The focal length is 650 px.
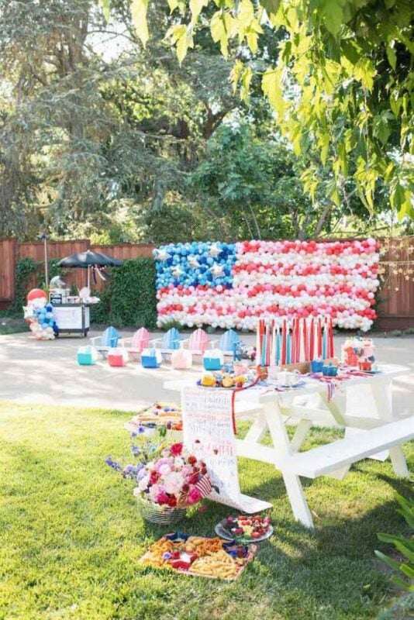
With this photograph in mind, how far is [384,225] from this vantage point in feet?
63.8

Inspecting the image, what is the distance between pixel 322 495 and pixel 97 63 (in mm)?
19269

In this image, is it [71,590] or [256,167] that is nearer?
[71,590]

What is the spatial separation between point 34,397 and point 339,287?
8325 millimetres

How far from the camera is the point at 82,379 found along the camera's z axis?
353 inches

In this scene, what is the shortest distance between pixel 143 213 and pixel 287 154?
4803 millimetres

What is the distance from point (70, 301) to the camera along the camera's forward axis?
14305mm

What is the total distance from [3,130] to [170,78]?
5624mm

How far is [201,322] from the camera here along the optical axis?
50.8 feet

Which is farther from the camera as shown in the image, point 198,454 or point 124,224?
point 124,224

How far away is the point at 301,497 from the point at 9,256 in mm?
15791

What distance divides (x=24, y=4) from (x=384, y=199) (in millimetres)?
12119

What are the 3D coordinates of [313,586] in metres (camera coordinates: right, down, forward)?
(0.52, 1.34, 3.15)

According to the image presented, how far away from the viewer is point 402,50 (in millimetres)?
2973

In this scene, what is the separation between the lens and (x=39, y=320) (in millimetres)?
14023

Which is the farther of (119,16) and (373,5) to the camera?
(119,16)

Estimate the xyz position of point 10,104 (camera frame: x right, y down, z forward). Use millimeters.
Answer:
(-6424, -6728, 21234)

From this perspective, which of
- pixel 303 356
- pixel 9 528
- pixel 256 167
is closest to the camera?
pixel 9 528

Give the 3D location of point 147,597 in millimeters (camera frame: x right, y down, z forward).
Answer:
(-281, 1359, 3074)

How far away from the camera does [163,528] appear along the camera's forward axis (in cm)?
386

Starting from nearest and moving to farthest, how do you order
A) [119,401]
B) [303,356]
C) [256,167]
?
[303,356] → [119,401] → [256,167]

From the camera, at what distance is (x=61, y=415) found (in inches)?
259

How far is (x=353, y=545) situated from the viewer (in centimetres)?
362
